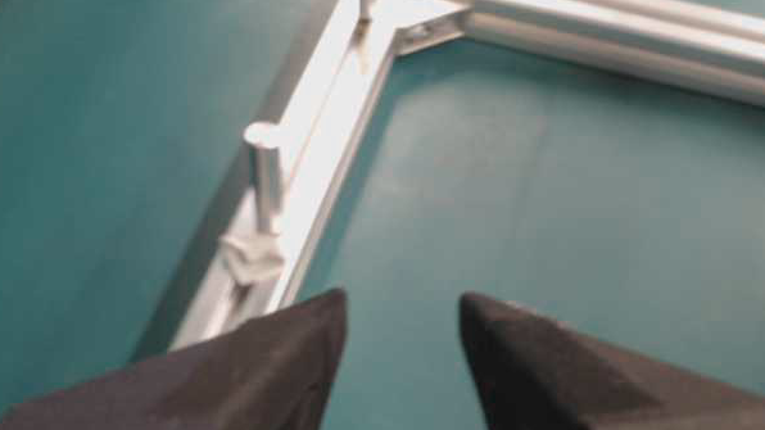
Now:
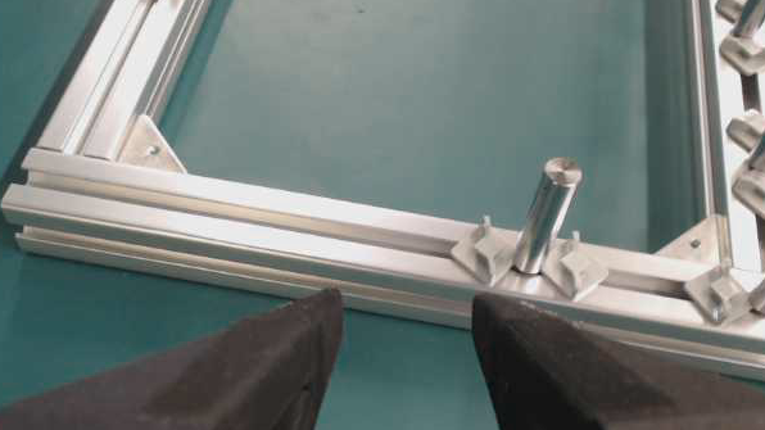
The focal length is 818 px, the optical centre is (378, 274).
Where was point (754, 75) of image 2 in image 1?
out of view
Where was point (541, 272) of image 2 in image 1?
out of view
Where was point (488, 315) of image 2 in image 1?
on the gripper
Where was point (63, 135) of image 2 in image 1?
out of view
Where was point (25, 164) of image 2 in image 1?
out of view
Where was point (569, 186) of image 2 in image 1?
out of view
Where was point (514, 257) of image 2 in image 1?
out of view
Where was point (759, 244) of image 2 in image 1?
out of view
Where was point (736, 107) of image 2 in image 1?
out of view
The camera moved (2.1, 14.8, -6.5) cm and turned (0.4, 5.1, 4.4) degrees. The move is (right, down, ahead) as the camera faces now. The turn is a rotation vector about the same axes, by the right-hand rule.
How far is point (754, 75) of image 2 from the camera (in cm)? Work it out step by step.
Same point in image 1: out of view, so can't triangulate
Depth by eye ≈ 37.3 cm
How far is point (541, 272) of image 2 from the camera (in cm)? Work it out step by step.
Same point in image 1: out of view, so can't triangulate
Depth by eye ≈ 30.6 cm
